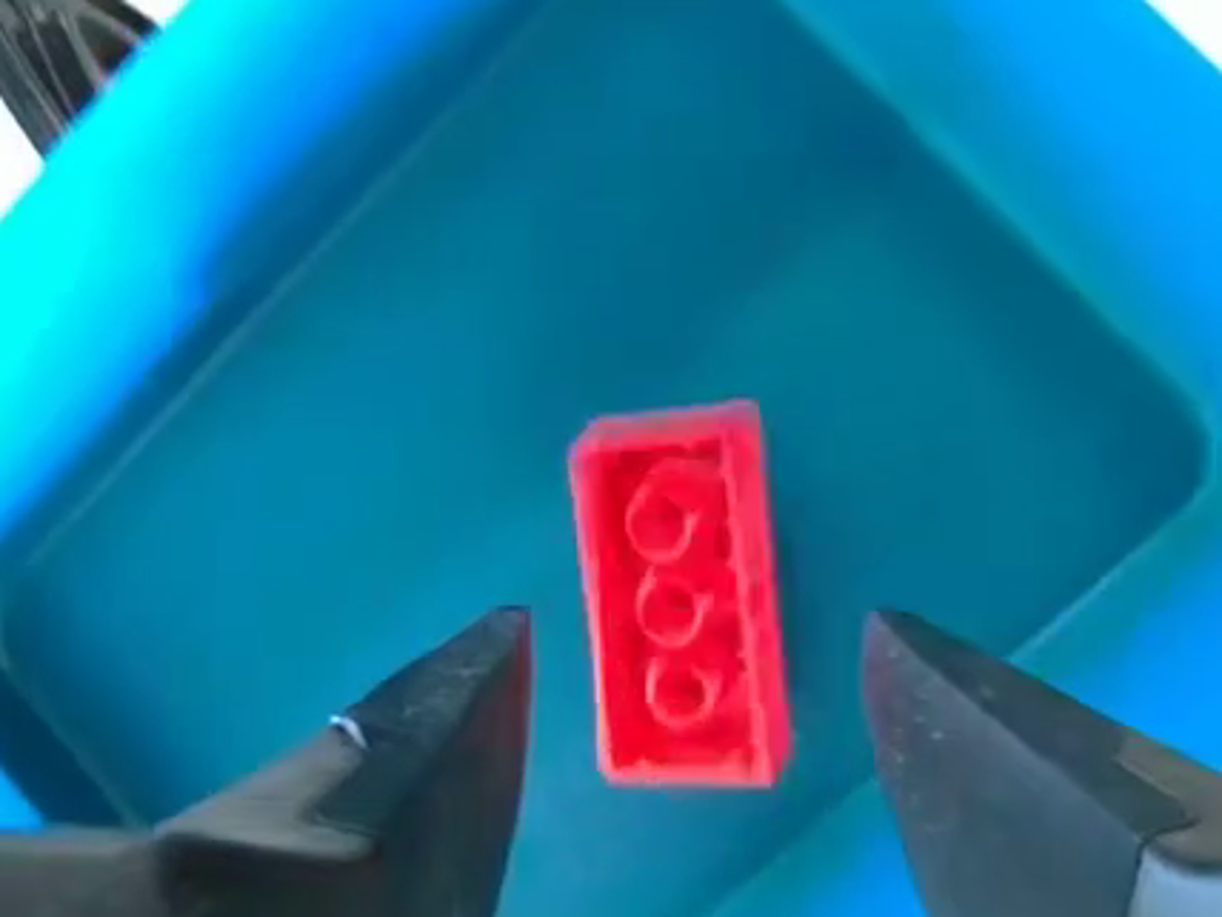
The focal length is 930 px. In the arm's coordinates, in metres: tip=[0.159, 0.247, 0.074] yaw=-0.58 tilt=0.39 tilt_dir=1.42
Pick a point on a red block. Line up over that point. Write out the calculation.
Red block: at (669, 481)
Spot straight below the gripper: (742, 603)
Error right in the picture: about -0.013 m
Error up in the picture: about 0.022 m
Picture right, in the arm's axes = (cos(yaw), sin(yaw)) = (cos(-0.58), sin(-0.58)) = (0.836, -0.548)
Picture up, in the arm's axes = (-sin(yaw), cos(yaw)) = (0.548, 0.836)
Move = error right * picture right + error up * picture up = -0.013 * (0.836, -0.548) + 0.022 * (0.548, 0.836) = (0.001, 0.026) m
New position = tip + move = (0.159, 0.247) + (0.001, 0.026) = (0.160, 0.273) m
Length of the move = sqrt(0.001^2 + 0.026^2) = 0.026 m
Lined up to begin with (within 0.02 m)? 0.026 >= 0.02, so no
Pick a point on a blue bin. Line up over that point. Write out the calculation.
Blue bin: at (446, 212)
Spot straight below the gripper: (742, 603)
Error right in the picture: about -0.067 m
Error up in the picture: about 0.083 m
Picture right, in the arm's axes = (cos(yaw), sin(yaw)) = (cos(-0.58), sin(-0.58)) = (0.836, -0.548)
Picture up, in the arm's axes = (-sin(yaw), cos(yaw)) = (0.548, 0.836)
Move = error right * picture right + error up * picture up = -0.067 * (0.836, -0.548) + 0.083 * (0.548, 0.836) = (-0.011, 0.106) m
New position = tip + move = (0.159, 0.247) + (-0.011, 0.106) = (0.148, 0.353) m
Length of the move = sqrt((-0.011)^2 + 0.106^2) = 0.107 m
Lined up to begin with (within 0.02 m)? 0.107 >= 0.02, so no
